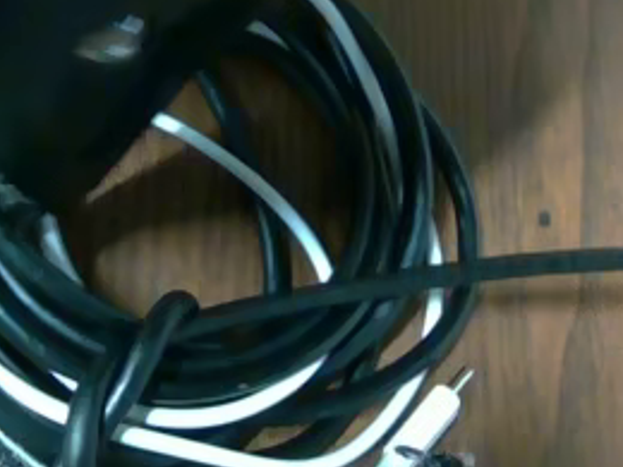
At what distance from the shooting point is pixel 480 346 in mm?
175

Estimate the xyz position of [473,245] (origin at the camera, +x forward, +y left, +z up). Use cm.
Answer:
(17.1, -3.4, -0.3)

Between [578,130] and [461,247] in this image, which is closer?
[461,247]

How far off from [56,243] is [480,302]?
0.093m

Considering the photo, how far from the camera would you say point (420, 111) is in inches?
6.43

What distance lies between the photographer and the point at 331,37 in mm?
164

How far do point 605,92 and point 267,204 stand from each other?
99mm

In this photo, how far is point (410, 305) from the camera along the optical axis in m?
0.163

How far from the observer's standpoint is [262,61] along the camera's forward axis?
171 millimetres

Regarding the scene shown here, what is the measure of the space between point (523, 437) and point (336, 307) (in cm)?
5.9

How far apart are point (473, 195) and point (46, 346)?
0.314ft

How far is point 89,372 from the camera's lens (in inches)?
4.77

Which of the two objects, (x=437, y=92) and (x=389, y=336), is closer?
(x=389, y=336)

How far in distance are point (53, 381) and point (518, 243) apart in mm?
110

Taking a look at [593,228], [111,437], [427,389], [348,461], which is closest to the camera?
[111,437]

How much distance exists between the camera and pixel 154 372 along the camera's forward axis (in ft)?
0.425

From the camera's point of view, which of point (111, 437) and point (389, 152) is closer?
point (111, 437)

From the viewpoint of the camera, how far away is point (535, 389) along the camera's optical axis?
177 mm

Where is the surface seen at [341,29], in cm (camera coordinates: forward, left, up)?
(16.3, -0.6, 4.2)

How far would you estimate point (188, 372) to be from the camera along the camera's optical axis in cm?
13.2

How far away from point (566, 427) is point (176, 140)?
0.347 feet

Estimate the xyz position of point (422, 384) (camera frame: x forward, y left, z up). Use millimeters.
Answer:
(167, -23, -32)

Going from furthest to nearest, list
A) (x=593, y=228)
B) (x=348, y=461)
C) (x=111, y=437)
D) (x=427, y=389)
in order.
(x=593, y=228), (x=427, y=389), (x=348, y=461), (x=111, y=437)
